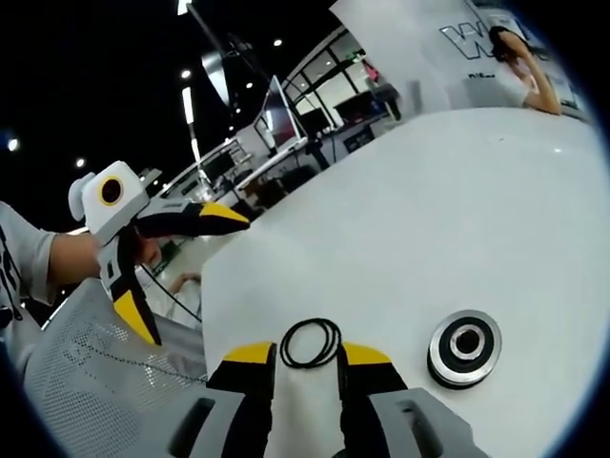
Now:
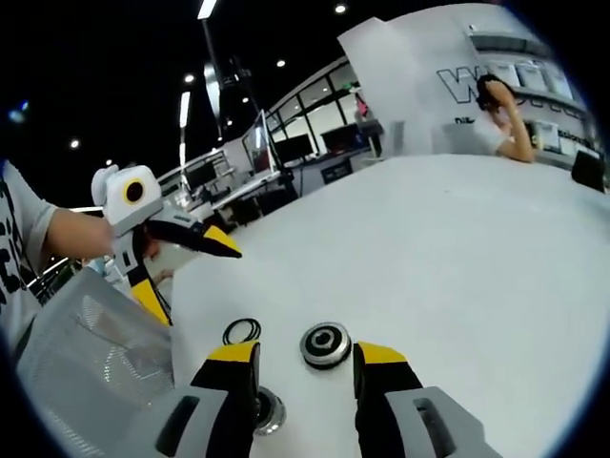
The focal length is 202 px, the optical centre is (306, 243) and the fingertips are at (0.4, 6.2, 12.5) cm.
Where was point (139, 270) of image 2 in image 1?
[123, 280]
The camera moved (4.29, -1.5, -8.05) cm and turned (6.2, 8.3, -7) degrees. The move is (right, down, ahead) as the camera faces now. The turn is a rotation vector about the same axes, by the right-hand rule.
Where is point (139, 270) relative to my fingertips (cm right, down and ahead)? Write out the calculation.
In image 1: (123, 280)
Lens distortion: noticeable, but triangulation still works here
Corrected for the turn = (123, 280) rotated by (-6.2, -8.3, 7) degrees = (50, 282)
Shift in x = 50 − 139 = -89 px
Pixels from centre = 50 − 306 = -256 px
Depth = (focal length × move right − pixels from centre × move ahead) ÷ shift = (202 × 4.29 − (-256) × (-8.05)) ÷ (-89) = (866.58 − 2060.8) ÷ (-89) = -1194.22 ÷ (-89) = 13.4 cm
Right of the camera ≈ -15.0 cm
Down from the camera ≈ 2.4 cm
Offset = (right, down, depth) − fingertips = (-15.0, 2.4, 13.4) − (0.4, 6.2, 12.5) = (-15.4, -3.8, 0.9) cm
Between the fingers? no
